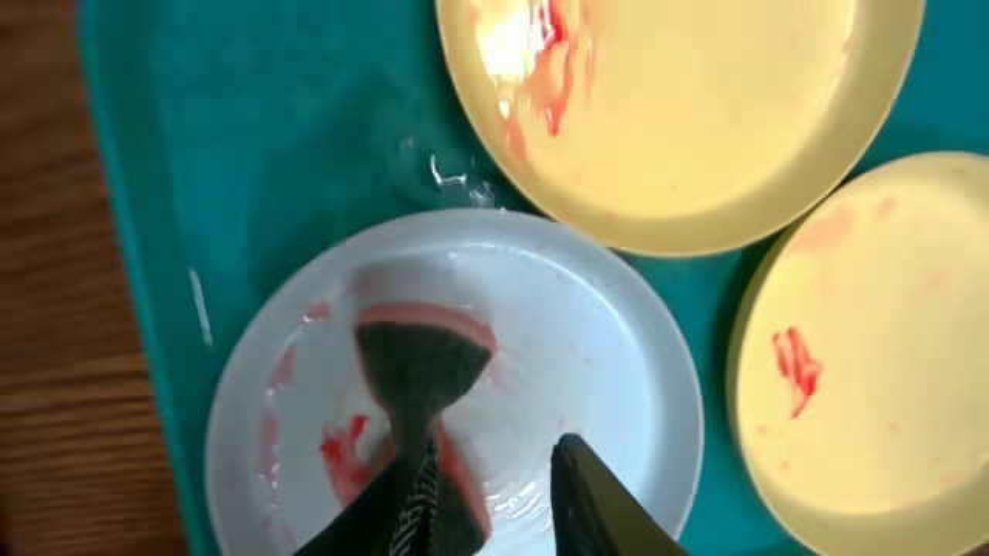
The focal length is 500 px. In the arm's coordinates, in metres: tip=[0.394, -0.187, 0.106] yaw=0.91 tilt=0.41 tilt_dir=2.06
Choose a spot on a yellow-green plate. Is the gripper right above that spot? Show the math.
Yellow-green plate: pixel (674, 116)
Spot straight below the gripper: (454, 360)
Error right in the picture ~ 0.092 m
Error up in the picture ~ 0.090 m
Picture right, in the arm's axes = (cos(yaw), sin(yaw)) = (cos(0.91), sin(0.91)) = (0.614, 0.790)
Picture up, in the arm's axes = (-sin(yaw), cos(yaw)) = (-0.790, 0.614)
Move = error right * picture right + error up * picture up = 0.092 * (0.614, 0.790) + 0.090 * (-0.790, 0.614) = (-0.015, 0.128) m
Target = tip + move = (0.394, -0.187) + (-0.015, 0.128) = (0.379, -0.059) m
Length of the move = sqrt((-0.015)**2 + 0.128**2) = 0.129 m
Lined up (within 0.02 m)? 0.129 >= 0.02, so no
